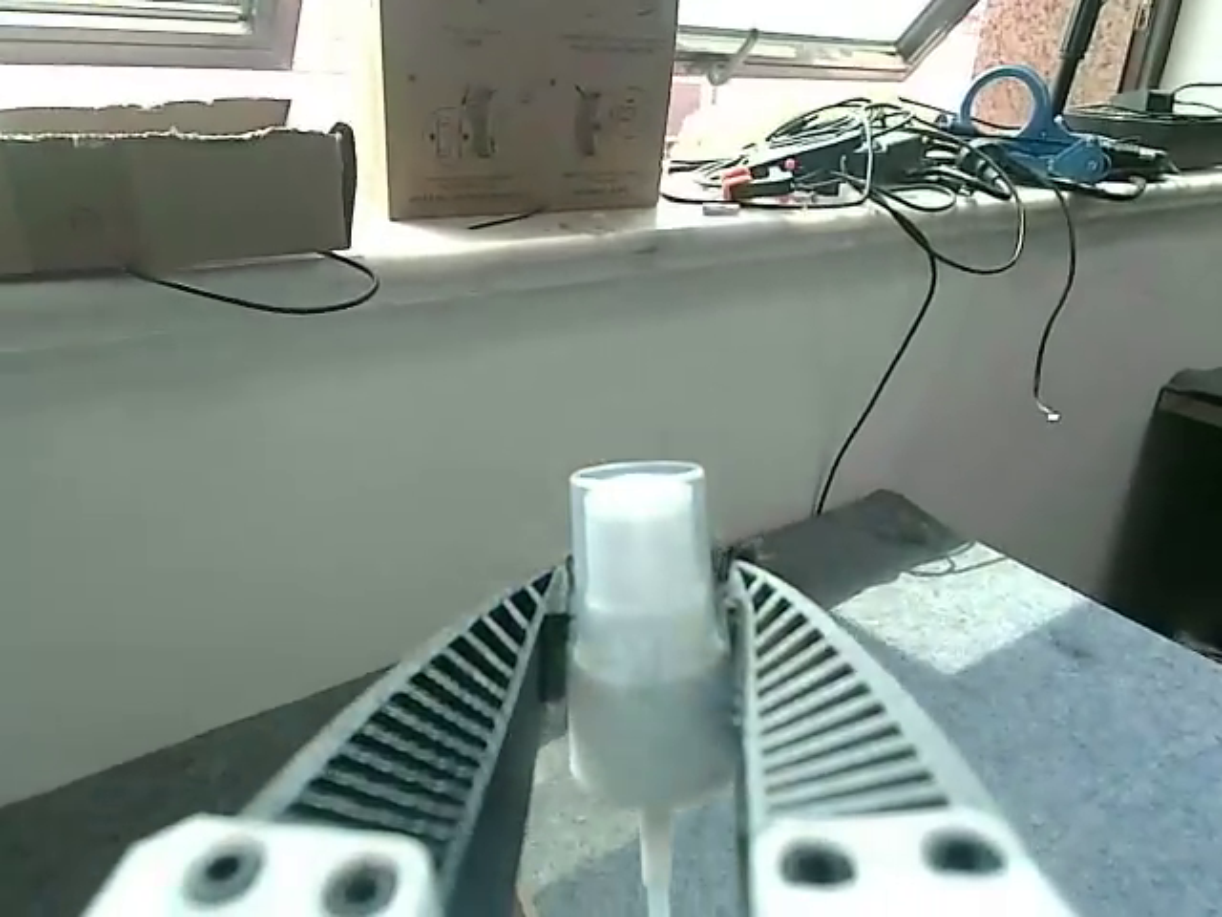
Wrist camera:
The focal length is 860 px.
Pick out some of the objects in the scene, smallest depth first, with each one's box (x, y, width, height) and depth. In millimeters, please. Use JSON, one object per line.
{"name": "brown cardboard box", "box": [0, 130, 349, 145], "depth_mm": 338}
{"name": "brown cardboard box", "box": [365, 0, 313, 220], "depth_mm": 489}
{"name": "blue clamp", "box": [959, 65, 152, 118], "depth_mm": 783}
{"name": "black bin", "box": [1100, 369, 122, 279], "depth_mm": 1182}

